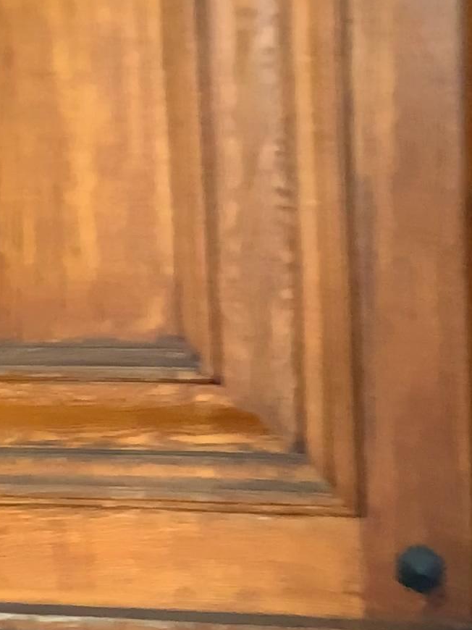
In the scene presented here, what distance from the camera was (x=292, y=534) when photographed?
1.51 m

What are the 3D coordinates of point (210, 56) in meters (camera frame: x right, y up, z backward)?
(-0.03, 0.32, -1.40)

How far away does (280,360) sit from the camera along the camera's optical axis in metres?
1.47

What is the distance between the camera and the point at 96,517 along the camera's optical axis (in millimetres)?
1570

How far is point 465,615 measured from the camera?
147cm

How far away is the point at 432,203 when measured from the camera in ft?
4.53

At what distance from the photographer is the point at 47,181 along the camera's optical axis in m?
1.50

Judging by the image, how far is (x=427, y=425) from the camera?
1.44 meters

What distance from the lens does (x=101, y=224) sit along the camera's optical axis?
1491 mm

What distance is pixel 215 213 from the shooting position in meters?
1.44
